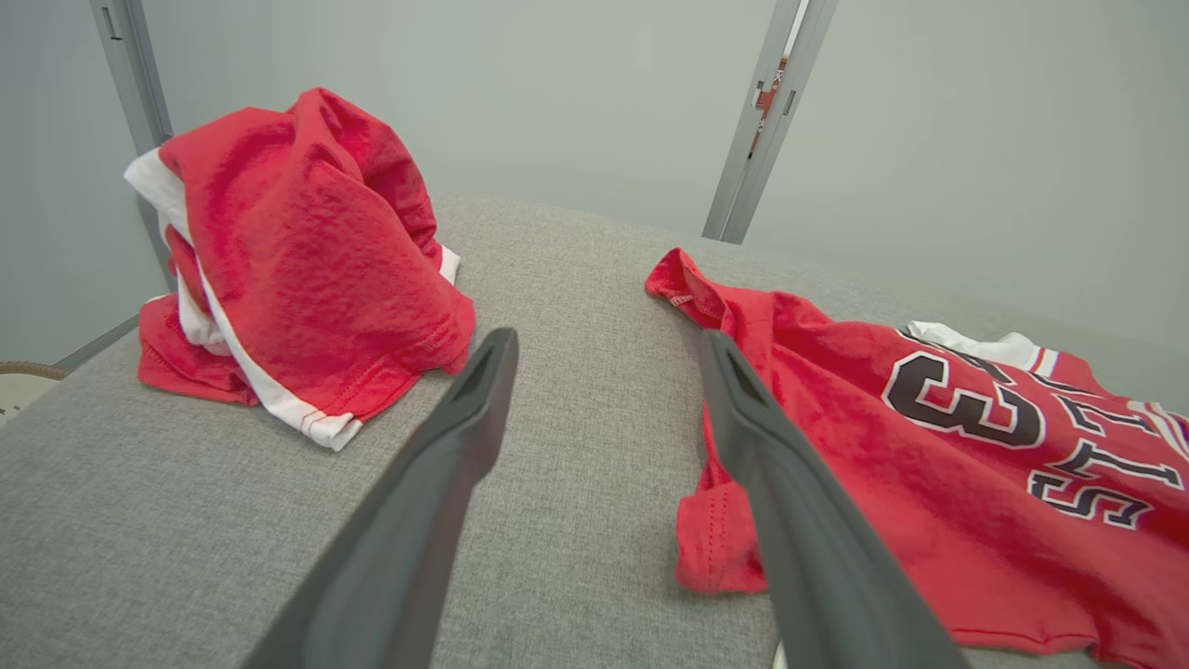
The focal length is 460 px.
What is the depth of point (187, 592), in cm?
15.1
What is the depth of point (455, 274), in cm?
31.7
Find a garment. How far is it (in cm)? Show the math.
Pixel: (307, 321)
Edge pixels: (215, 120), (349, 437)
Size in pixels = √((349 − 215)² + (437 − 120)²) = 344 px
Actual size ≈ 16.0 cm
Depth = focal length × actual size ÷ size in pixels = 460 × 16.0 ÷ 344 = 21.4 cm
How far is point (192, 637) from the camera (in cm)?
14.2
